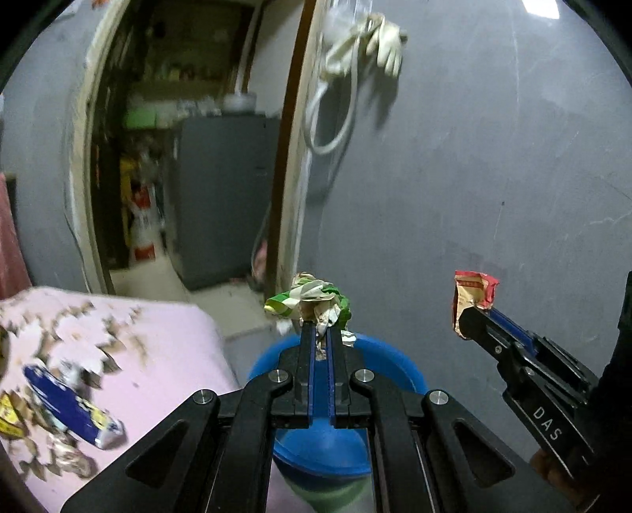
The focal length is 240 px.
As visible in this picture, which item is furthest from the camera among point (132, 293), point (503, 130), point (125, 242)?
point (125, 242)

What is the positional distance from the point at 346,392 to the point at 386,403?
1.5 cm

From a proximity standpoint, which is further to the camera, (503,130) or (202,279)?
(202,279)

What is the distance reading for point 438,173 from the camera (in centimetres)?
53.7

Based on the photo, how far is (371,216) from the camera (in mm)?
747

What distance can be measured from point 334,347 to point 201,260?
3.789 ft

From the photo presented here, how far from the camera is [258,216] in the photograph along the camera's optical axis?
3.895ft

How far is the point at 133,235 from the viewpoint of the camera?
1.212 metres

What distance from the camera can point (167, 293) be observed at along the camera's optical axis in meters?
1.090

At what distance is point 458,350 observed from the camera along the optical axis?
0.564m

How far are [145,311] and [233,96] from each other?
1.147 meters

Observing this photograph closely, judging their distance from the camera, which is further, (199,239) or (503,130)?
(199,239)

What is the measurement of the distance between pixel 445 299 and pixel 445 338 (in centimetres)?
11.6

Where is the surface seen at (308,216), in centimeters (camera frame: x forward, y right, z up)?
(89.5, -3.2, 18.6)

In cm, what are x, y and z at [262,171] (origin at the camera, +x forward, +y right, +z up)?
(109.9, -26.8, 45.7)

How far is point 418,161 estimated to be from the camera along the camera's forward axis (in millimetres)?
574

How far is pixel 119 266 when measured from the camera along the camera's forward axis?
116.6 cm

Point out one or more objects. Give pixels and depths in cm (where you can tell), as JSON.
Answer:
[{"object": "blue wrapper", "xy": [71, 406]}, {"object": "grey wall", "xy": [493, 177], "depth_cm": 42.4}, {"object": "red wrapper", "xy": [474, 292], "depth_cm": 14.1}, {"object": "pink bed cover", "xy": [158, 339], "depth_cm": 25.4}, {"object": "blue bucket", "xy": [395, 365], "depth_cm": 38.2}]
